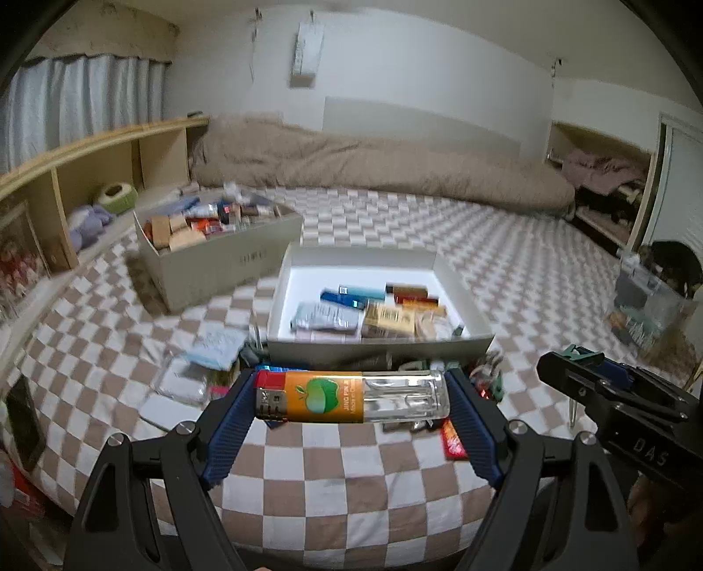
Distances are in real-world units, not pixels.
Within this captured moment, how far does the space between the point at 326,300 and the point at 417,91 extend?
127.0 centimetres

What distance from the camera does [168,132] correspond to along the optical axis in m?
0.750

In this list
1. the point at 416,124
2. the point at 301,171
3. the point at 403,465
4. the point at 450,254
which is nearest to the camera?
the point at 403,465

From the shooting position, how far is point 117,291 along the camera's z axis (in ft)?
1.243

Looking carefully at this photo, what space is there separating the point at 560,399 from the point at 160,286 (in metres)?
0.675

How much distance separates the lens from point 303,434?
261 millimetres

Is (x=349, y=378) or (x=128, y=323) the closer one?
(x=349, y=378)

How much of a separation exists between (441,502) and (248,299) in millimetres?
418

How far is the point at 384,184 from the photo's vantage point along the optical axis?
102.3 centimetres

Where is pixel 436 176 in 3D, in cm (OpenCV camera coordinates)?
(37.0, -52.3, 100.6)

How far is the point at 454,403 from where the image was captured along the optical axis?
95 millimetres

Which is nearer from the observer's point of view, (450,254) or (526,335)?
(526,335)

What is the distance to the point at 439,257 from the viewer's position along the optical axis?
21.30 inches

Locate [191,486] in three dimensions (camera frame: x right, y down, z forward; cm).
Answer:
(-3.8, 4.5, 4.5)

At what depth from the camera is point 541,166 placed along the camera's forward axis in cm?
111.6

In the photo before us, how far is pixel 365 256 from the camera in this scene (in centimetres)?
55.0

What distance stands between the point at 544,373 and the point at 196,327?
423 mm
